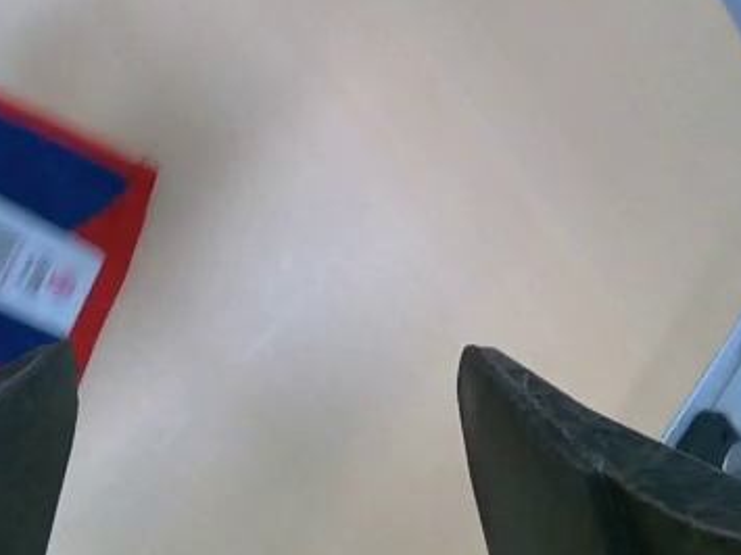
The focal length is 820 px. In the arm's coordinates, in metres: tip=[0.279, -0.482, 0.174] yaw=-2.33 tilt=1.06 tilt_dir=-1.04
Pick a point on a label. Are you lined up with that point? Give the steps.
Label: at (15, 261)
Spot straight below the gripper: (85, 358)
Error right in the image: about -0.025 m
Error up in the image: about 0.033 m
Image right, in the arm's axes = (cos(yaw), sin(yaw)) = (cos(-2.33), sin(-2.33)) = (-0.688, -0.725)
Image up, in the arm's axes = (-sin(yaw), cos(yaw)) = (0.725, -0.688)
Move = error right * image right + error up * image up = -0.025 * (-0.688, -0.725) + 0.033 * (0.725, -0.688) = (0.041, -0.005) m
New position = tip + move = (0.279, -0.482) + (0.041, -0.005) = (0.320, -0.487) m
Distance to move = sqrt(0.041^2 + (-0.005)^2) = 0.041 m
Lined up (within 0.02 m)? 0.041 >= 0.02, so no
